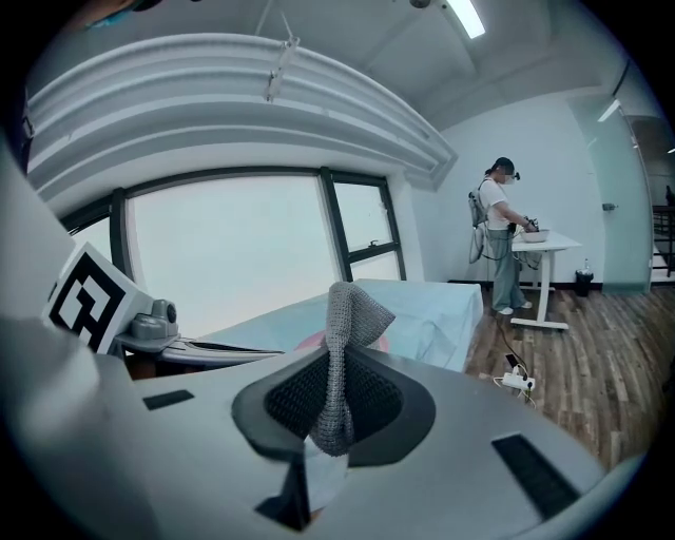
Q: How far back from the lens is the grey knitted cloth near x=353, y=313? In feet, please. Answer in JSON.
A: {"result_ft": 0.4}
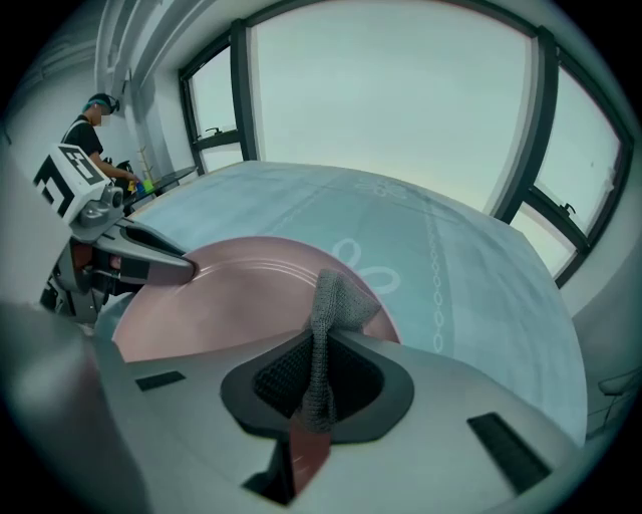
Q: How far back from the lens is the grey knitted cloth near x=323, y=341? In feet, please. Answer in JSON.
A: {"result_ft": 0.3}
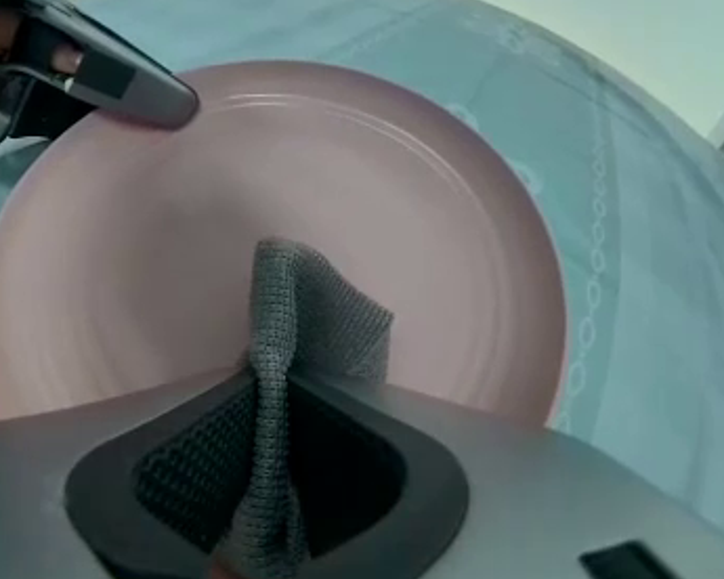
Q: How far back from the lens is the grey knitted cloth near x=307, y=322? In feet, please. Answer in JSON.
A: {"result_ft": 0.4}
